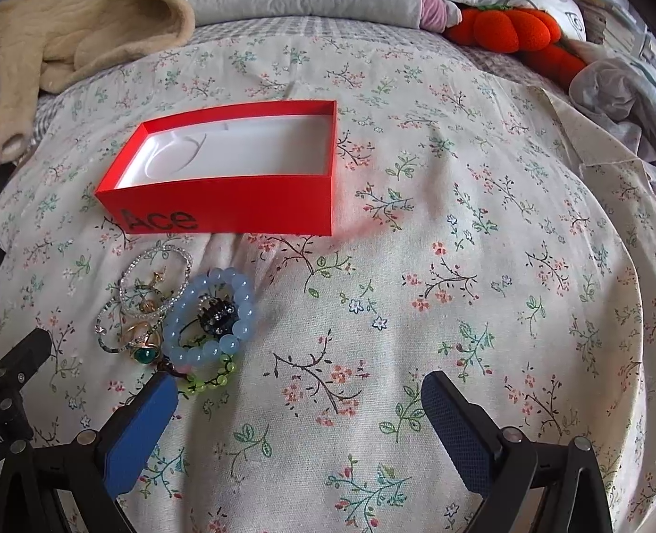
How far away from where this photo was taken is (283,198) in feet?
0.57

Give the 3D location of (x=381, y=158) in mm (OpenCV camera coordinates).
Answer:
(49, -99, 250)

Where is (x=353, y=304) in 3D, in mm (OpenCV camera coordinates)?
(16, 23, 176)

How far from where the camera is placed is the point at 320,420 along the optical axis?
0.14 meters

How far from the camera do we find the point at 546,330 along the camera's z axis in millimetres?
171

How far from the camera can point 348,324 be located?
17.0 centimetres

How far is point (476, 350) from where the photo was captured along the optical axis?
0.541 ft

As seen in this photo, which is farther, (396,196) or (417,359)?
(396,196)

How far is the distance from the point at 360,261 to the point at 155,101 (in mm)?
440

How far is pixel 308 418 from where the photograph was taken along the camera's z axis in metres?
0.14

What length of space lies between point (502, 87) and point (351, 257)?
448 mm

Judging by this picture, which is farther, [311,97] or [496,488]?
[311,97]

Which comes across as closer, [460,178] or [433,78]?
[460,178]

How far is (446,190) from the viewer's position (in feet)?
0.74

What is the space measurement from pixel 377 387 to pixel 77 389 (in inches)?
8.17

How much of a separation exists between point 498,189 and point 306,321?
223 millimetres

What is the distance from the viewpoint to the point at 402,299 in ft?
0.60
